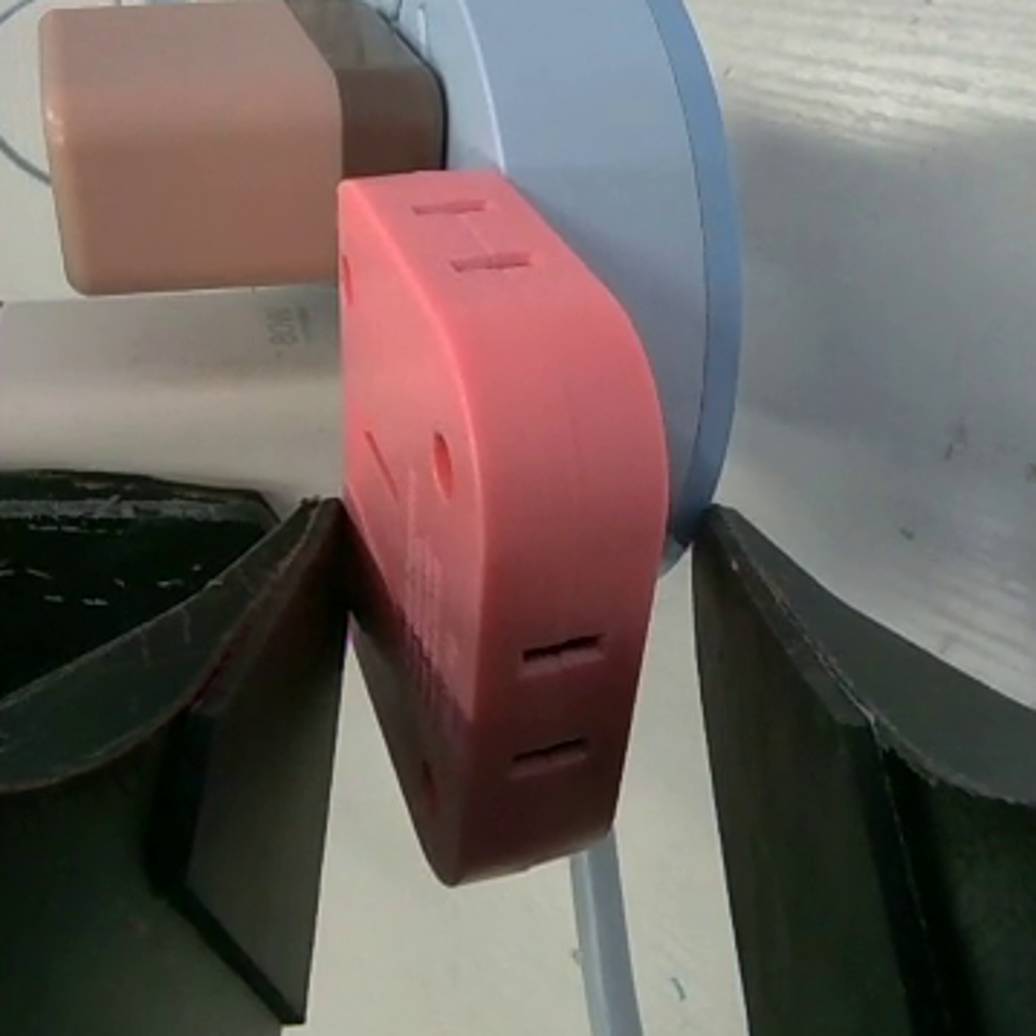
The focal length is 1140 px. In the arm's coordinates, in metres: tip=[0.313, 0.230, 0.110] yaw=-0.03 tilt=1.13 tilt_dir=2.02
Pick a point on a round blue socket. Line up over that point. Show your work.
Round blue socket: at (551, 24)
Going straight down, the gripper lands at: (892, 510)
Offset right in the picture ≈ 0.019 m, after correcting for the viewing angle (in raw pixels, the point is left of the landing spot)
Offset up in the picture ≈ 0.059 m
Picture right, in the arm's axes = (cos(yaw), sin(yaw)) = (cos(-0.03), sin(-0.03)) = (1.000, -0.030)
Picture up, in the arm's axes = (-sin(yaw), cos(yaw)) = (0.030, 1.000)
Move = offset right · picture right + offset up · picture up = 0.019 · (1.000, -0.030) + 0.059 · (0.030, 1.000) = (0.021, 0.058) m
Goal = tip + move = (0.313, 0.230) + (0.021, 0.058) = (0.334, 0.288) m
Distance to move = √(0.021² + 0.058²) = 0.062 m
Already lined up (within 0.02 m)? 0.062 ≥ 0.02, so no
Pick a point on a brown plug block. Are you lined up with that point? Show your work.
Brown plug block: at (209, 125)
Going straight down, the gripper lands at: (892, 510)
Offset right in the picture ≈ -0.006 m
Offset up in the picture ≈ 0.046 m
Picture right, in the arm's axes = (cos(yaw), sin(yaw)) = (cos(-0.03), sin(-0.03)) = (1.000, -0.030)
Picture up, in the arm's axes = (-sin(yaw), cos(yaw)) = (0.030, 1.000)
Move = offset right · picture right + offset up · picture up = -0.006 · (1.000, -0.030) + 0.046 · (0.030, 1.000) = (-0.005, 0.046) m
Goal = tip + move = (0.313, 0.230) + (-0.005, 0.046) = (0.308, 0.276) m
Distance to move = √((-0.005)² + 0.046²) = 0.046 m
Lined up (within 0.02 m)? 0.046 ≥ 0.02, so no
